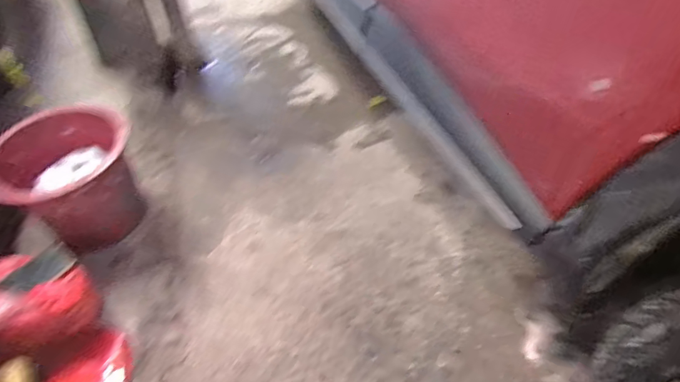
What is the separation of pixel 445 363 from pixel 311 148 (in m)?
0.75

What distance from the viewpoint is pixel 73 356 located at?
855 millimetres

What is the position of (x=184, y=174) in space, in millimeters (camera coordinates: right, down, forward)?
(-442, -46, 1289)

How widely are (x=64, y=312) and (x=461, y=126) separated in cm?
78.9

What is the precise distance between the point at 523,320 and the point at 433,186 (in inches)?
16.33

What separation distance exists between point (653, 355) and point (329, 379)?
0.54 m

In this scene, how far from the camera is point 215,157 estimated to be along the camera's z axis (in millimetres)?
1339

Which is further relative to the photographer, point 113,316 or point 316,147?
point 316,147

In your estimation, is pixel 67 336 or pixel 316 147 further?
pixel 316 147

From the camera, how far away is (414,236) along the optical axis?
3.698 feet

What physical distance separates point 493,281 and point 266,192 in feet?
2.05

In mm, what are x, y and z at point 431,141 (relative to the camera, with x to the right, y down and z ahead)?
(183, -98, 916)

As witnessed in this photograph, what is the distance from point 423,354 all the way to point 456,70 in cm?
55.1

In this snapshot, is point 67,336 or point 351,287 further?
point 351,287

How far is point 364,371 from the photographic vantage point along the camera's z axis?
2.909 feet

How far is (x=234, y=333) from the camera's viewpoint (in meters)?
0.93

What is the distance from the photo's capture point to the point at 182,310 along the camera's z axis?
0.95 metres

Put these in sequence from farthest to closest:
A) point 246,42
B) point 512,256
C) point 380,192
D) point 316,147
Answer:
point 246,42
point 316,147
point 380,192
point 512,256

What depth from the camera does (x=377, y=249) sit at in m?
1.09

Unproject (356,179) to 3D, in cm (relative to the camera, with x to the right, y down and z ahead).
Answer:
(4.7, -3.3, 127.8)

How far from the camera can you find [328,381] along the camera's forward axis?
874 millimetres

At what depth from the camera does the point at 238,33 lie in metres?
2.00

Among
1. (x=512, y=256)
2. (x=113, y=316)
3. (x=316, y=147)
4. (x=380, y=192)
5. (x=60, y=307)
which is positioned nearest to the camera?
(x=60, y=307)
